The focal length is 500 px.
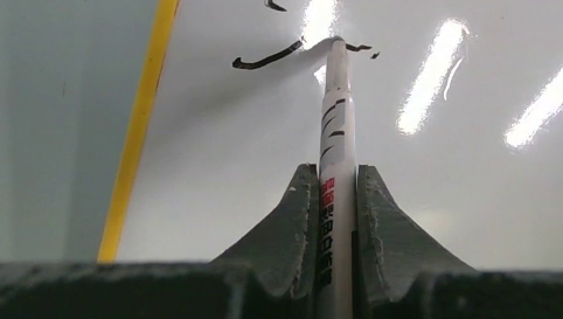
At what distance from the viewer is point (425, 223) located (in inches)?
8.89

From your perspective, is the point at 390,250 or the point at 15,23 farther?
the point at 15,23

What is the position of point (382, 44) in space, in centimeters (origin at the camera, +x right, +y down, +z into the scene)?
(4.0, -4.5, 19.1)

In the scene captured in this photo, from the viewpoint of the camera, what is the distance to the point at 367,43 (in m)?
0.190

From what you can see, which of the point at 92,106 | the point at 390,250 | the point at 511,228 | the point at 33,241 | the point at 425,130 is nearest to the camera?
the point at 390,250

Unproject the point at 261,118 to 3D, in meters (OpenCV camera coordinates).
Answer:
(-0.007, -0.016, 0.201)

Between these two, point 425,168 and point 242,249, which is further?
point 425,168

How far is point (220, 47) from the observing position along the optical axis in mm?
188

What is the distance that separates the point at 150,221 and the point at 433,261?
157 millimetres

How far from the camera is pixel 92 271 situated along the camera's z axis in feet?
0.123

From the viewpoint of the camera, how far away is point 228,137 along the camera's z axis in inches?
8.00

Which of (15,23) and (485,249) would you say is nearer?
(485,249)

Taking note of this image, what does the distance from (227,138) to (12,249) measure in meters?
0.163

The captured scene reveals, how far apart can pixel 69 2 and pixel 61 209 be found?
13.7 centimetres

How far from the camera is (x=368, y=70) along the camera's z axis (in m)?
0.195

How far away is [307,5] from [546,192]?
0.142m

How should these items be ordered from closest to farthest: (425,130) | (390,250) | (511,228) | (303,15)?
(390,250) → (303,15) → (425,130) → (511,228)

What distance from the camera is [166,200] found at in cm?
21.3

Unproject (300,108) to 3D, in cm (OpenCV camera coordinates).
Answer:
(0.8, -2.1, 20.0)

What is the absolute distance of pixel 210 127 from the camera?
0.201 metres

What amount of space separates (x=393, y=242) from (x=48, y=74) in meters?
0.297

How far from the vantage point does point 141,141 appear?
0.202 meters

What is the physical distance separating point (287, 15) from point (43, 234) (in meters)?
0.201
